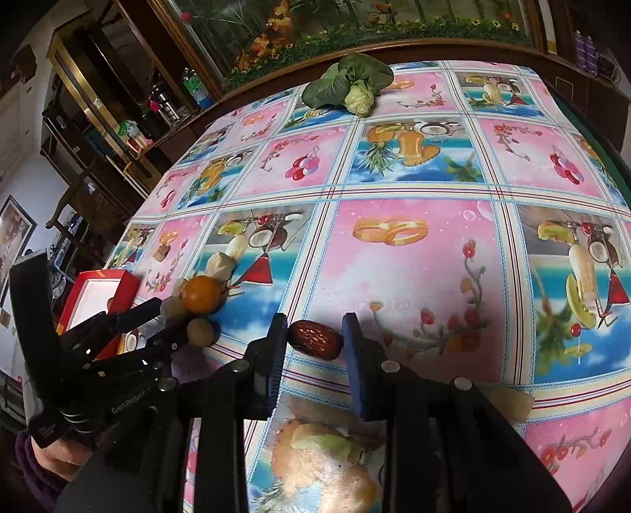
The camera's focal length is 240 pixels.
Question: I want to know how far the spot at (373, 131) is from the camera. Use inches.
Answer: Close to 9.7 inches.

Question: Is there a dark red date in this image?
Answer: Yep

